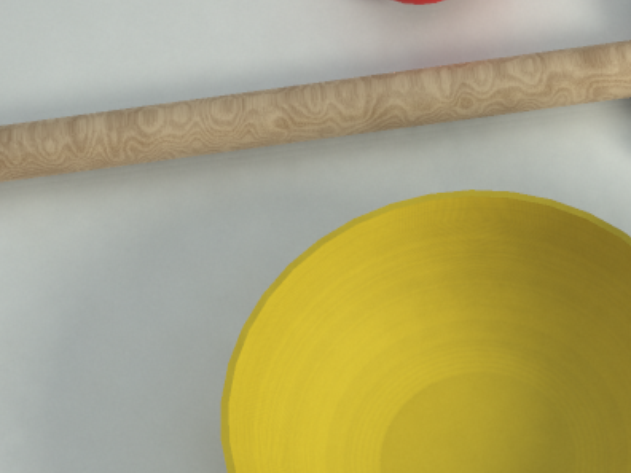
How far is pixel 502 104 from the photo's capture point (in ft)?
2.489

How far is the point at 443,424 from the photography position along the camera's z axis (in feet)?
2.276

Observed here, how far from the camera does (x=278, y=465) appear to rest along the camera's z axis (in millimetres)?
668

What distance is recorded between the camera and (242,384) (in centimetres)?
66.5

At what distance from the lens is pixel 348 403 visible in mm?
698

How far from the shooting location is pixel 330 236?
68.7cm

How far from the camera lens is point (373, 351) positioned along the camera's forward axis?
27.78 inches

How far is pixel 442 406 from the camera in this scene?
0.698m

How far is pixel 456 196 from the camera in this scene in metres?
0.690
